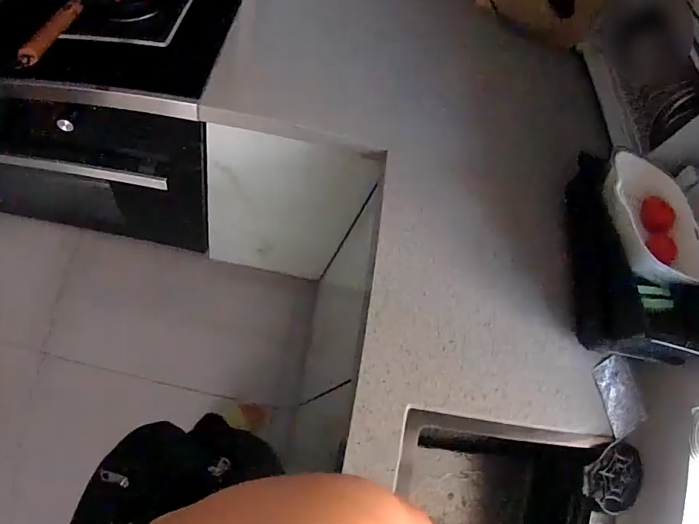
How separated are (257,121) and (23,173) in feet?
2.80

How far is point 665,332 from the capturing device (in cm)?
64.0

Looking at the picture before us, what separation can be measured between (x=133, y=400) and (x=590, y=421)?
1198mm

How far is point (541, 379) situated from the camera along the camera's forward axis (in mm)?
698

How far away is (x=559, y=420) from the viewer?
68.4 centimetres

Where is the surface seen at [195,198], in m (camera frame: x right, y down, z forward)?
(-0.343, -0.148, 1.026)

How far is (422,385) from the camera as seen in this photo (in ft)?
2.10

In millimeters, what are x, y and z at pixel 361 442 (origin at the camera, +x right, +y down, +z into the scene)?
(20, 235, 591)

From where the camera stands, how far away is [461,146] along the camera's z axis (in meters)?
0.80

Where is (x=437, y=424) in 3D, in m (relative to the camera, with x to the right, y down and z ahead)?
(0.129, 0.226, 0.636)

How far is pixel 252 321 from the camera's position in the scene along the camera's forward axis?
140.2 cm

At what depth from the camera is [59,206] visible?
1166 mm

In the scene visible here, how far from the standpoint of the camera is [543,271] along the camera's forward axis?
754 mm

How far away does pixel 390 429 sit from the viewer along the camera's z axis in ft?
1.99
